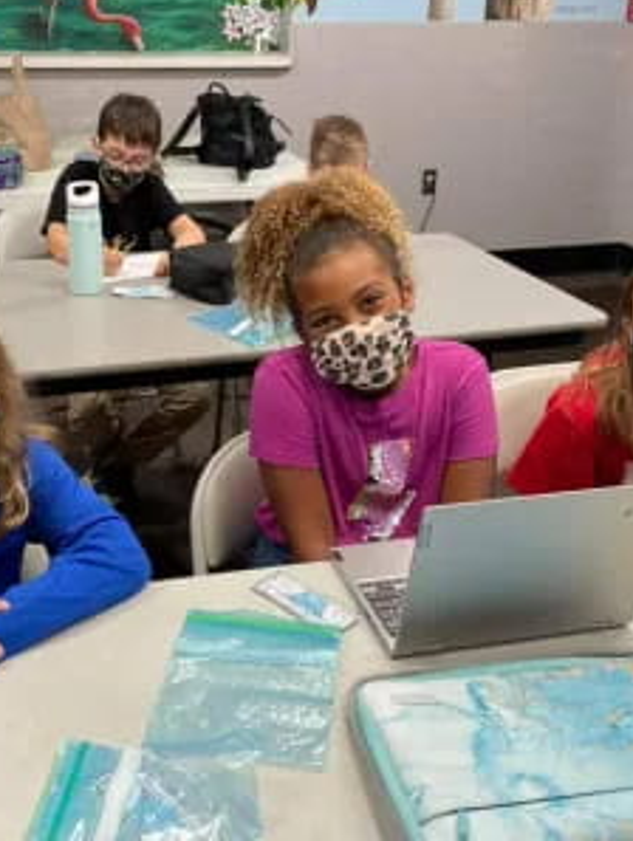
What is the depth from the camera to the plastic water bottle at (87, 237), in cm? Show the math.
Edge pixels: (82, 181), (87, 295)
Actual span across the line of sight ~ 24.8 cm
Span in the image = sqrt((87 - 82)**2 + (295 - 181)**2) = 114 px
Focal length ~ 1040 px
Distance = focal length * actual span / span in the image = 1040 * 24.8 / 114 = 226.2 cm
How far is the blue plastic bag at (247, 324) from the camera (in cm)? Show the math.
Edge pixels: (202, 307), (288, 344)
Actual span across the line of sight ~ 18.7 cm
Span in the image = sqrt((288 - 202)**2 + (344 - 307)**2) = 94 px
Distance = focal length * actual span / span in the image = 1040 * 18.7 / 94 = 206.9 cm
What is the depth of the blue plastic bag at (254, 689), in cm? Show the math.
Edge pixels: (156, 699), (336, 699)
Actual span across the line of sight ~ 17.8 cm
Span in the image = 336 - 156 = 180 px
Distance = focal length * actual span / span in the image = 1040 * 17.8 / 180 = 102.8 cm
